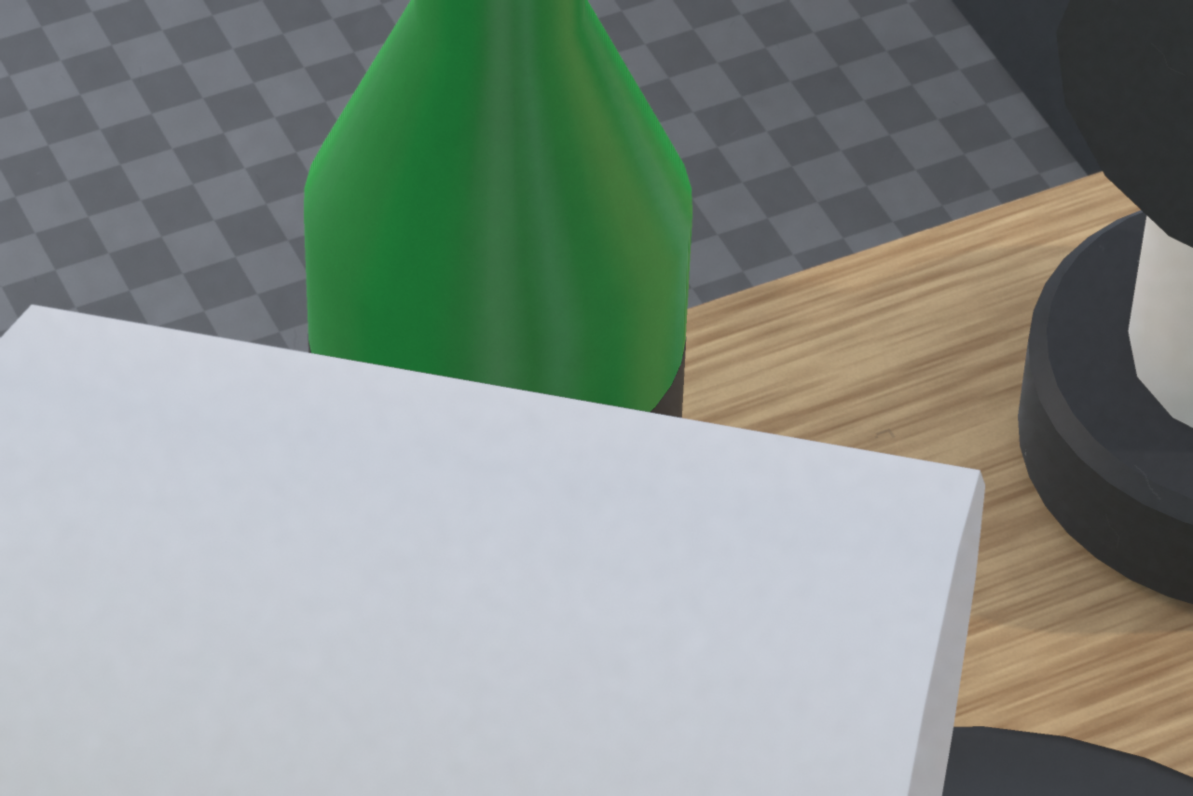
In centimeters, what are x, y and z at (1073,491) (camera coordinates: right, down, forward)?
(11.2, 2.2, 103.4)

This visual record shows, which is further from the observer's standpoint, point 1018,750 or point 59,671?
point 1018,750

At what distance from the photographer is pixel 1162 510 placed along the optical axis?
39.91 inches

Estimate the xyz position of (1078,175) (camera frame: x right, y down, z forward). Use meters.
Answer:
(0.224, -0.103, 2.044)

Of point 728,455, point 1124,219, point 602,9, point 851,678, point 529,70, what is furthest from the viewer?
point 602,9

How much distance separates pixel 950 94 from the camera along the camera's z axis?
207.9cm

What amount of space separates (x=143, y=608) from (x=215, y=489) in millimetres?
16

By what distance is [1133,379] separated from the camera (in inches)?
40.81

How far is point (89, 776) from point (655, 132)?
1.346 ft

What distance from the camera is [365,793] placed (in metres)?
0.45

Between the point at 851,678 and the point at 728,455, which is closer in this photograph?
the point at 851,678

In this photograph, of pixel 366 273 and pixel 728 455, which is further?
pixel 366 273

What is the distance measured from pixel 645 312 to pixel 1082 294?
0.772 ft

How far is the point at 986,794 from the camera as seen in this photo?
0.97 m

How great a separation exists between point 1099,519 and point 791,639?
0.59m

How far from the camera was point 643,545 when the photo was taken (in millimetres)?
461

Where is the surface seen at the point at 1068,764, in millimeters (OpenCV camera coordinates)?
(105, 81, 975)

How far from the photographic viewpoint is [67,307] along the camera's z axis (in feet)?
6.47

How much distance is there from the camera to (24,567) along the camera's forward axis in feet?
1.50

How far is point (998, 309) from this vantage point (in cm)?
110.0

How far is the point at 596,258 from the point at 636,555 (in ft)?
1.23

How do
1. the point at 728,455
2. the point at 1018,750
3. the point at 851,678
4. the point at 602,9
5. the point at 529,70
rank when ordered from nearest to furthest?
the point at 851,678 < the point at 728,455 < the point at 529,70 < the point at 1018,750 < the point at 602,9
